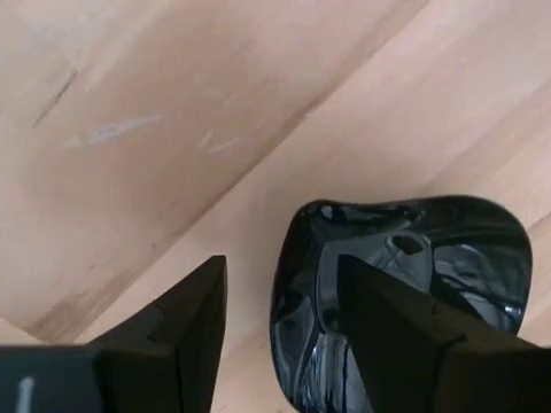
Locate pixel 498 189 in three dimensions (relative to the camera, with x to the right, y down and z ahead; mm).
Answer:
(83, -6, 143)

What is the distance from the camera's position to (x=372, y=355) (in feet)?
0.276

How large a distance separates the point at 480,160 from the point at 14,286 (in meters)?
0.161

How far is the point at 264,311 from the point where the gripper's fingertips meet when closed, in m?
0.036

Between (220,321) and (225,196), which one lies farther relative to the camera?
(225,196)

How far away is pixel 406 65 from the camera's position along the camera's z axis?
114 millimetres

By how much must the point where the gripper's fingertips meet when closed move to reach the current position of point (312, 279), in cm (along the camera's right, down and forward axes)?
(0.8, 0.2, 0.3)

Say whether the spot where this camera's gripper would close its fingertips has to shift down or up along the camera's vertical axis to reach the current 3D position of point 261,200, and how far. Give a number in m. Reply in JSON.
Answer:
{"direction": "up", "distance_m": 0.022}

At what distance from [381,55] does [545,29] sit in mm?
55

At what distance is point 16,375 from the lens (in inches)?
1.28

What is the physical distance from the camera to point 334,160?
121 mm

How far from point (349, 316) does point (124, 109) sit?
0.081 metres

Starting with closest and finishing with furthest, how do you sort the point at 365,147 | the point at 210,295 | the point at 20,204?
1. the point at 210,295
2. the point at 20,204
3. the point at 365,147

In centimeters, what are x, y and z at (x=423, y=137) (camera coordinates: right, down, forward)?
(4.8, -2.3, 12.5)

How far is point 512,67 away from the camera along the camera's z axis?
123mm

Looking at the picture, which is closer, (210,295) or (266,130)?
(210,295)

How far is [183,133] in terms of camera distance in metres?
0.105

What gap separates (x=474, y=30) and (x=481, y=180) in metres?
0.052

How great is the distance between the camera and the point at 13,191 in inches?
3.92

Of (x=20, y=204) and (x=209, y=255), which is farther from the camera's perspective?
(x=209, y=255)

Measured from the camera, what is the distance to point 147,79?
0.318 feet

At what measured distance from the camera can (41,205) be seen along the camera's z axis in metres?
0.103

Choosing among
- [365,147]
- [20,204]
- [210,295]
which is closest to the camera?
[210,295]

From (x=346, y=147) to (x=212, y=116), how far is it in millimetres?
43

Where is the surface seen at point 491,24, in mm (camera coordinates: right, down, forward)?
(64, -54, 115)

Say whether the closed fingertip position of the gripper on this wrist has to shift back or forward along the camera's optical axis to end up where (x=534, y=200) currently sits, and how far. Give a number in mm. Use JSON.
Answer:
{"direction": "forward", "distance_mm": 40}

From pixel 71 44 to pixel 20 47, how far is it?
1.2 cm
